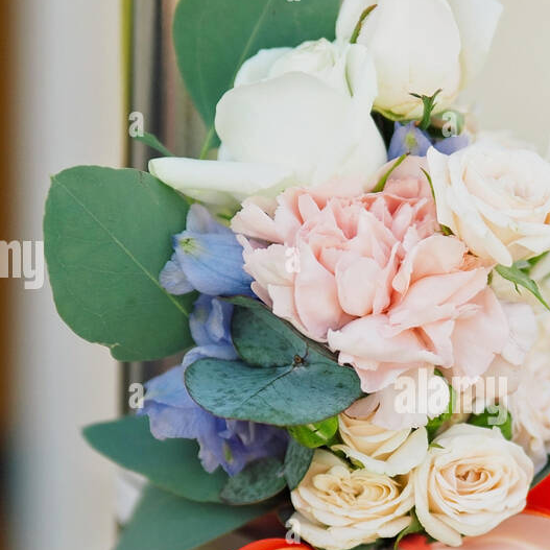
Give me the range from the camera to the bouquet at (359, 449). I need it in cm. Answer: 36.7 cm
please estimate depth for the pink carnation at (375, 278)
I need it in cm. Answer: 34.5 cm
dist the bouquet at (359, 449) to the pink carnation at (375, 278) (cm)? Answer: 4.3 cm
